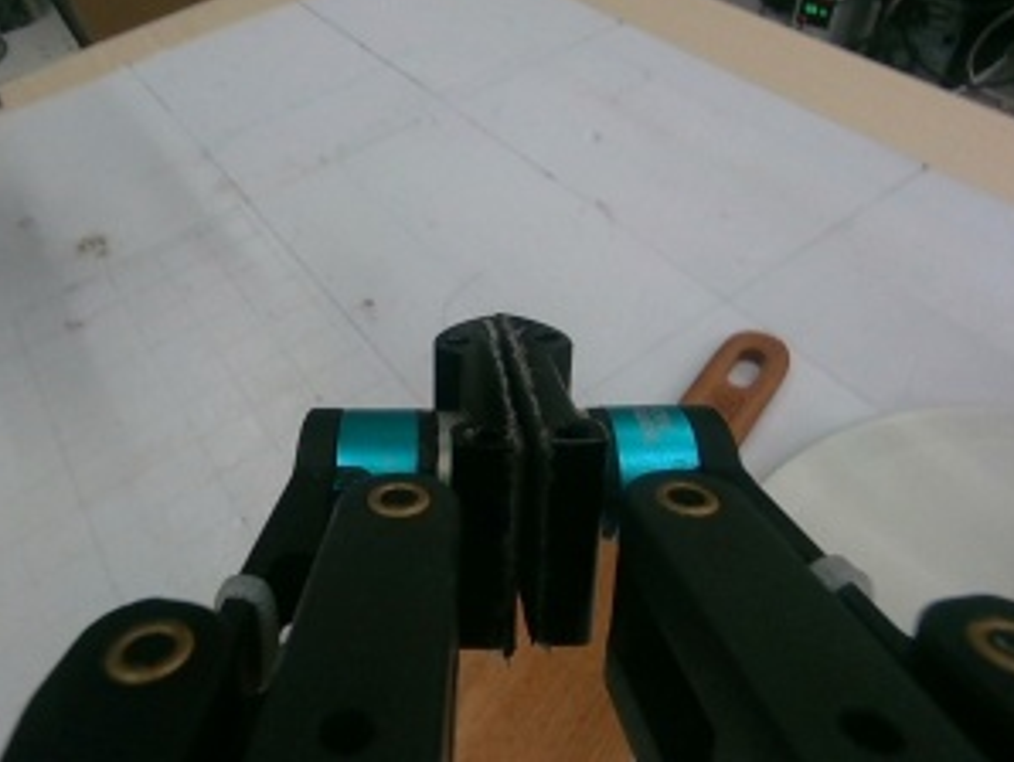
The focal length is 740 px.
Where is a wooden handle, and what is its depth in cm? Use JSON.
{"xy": [736, 382], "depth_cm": 26.5}
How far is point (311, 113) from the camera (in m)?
0.433
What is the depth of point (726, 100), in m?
0.385
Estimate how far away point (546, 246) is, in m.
0.331
